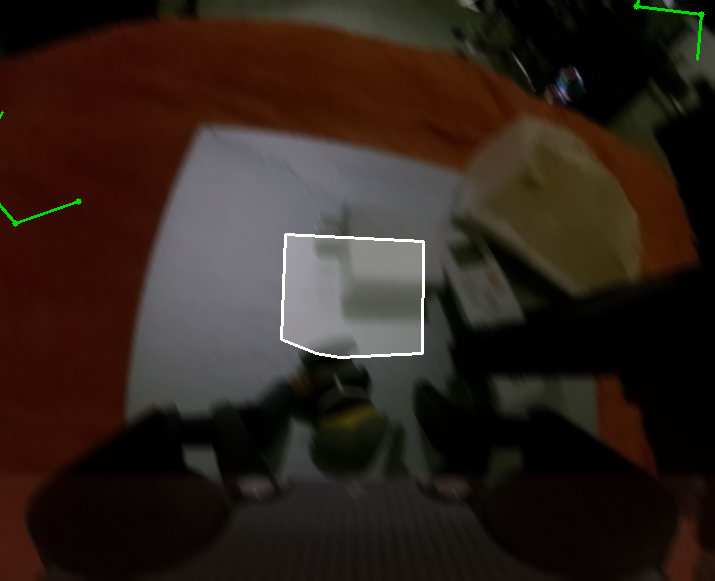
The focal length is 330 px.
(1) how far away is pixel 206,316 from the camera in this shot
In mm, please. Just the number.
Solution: 186
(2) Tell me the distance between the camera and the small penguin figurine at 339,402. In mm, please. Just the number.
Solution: 151
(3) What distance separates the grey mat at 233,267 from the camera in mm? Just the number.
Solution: 199
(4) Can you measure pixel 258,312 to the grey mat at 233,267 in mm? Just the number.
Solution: 34
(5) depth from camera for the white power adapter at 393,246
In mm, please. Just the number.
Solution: 202
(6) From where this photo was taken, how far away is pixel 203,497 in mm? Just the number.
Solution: 53
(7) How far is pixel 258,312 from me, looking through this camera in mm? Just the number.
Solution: 193
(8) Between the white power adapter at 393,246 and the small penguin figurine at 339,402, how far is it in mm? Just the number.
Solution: 101
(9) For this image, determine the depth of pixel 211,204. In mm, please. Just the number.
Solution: 210
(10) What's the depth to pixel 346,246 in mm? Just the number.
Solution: 202
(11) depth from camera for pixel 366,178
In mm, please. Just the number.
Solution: 246
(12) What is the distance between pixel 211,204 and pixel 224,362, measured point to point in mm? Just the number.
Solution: 110
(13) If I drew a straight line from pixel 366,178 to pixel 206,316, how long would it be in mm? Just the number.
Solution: 155
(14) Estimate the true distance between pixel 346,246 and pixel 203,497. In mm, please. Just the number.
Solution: 167
